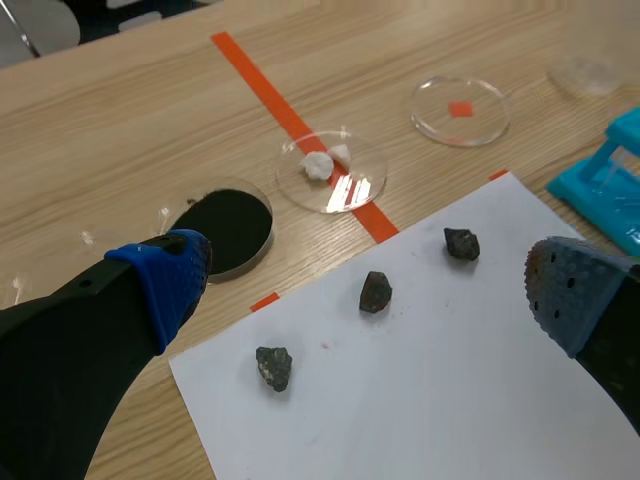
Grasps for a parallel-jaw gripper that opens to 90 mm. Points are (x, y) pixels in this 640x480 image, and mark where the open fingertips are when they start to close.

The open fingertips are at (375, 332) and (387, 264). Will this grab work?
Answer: Yes

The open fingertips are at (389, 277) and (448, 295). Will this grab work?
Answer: No

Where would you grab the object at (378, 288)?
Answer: [[347, 285], [405, 306]]

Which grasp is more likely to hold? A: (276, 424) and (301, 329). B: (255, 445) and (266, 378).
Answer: A

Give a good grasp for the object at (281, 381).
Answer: [[245, 385], [307, 353]]

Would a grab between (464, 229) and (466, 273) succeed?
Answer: Yes

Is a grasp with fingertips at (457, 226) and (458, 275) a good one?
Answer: Yes

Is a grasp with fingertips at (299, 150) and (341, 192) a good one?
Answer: Yes

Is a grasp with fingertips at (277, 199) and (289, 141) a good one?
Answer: No

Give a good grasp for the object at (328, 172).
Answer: [[297, 153], [339, 190]]

